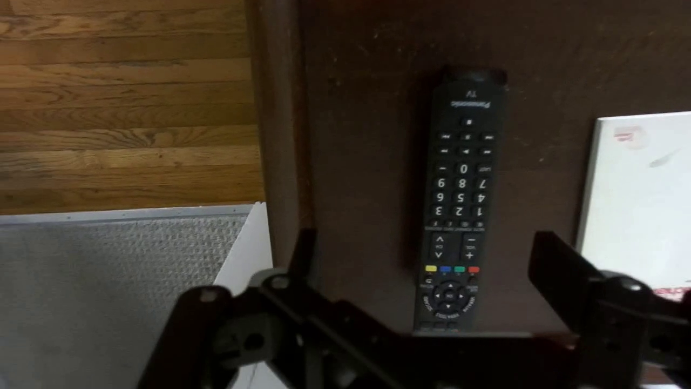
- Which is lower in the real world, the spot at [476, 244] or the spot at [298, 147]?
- The spot at [298, 147].
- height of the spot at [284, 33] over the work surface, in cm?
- 1.7 centimeters.
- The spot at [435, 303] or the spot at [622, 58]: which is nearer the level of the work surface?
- The spot at [622, 58].
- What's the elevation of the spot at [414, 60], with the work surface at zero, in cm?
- 0.0 centimeters.
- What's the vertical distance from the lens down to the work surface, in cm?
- 30.4 centimeters.
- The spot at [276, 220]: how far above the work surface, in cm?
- 2.8 centimeters.
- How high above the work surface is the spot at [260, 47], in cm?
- 2.1 centimeters.
